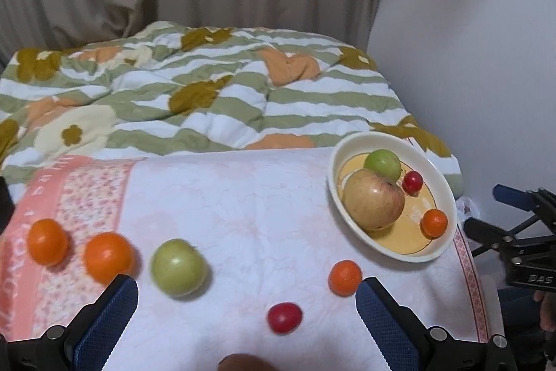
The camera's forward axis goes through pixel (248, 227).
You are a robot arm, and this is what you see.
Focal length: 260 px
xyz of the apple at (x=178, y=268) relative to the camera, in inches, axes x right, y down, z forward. (-2.4, 2.2, 8.5)
